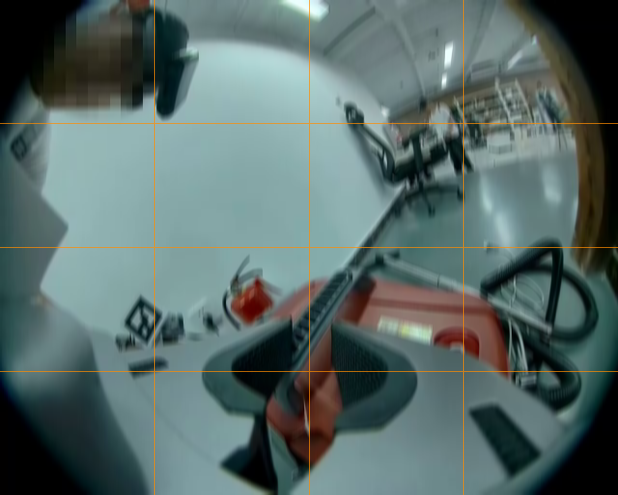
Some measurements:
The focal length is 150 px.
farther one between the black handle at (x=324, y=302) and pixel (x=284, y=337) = black handle at (x=324, y=302)
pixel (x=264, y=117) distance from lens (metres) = 0.623
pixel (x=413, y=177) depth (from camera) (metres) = 1.087
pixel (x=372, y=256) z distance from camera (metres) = 0.963
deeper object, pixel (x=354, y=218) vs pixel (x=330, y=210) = pixel (x=354, y=218)
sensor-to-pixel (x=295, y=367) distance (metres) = 0.085
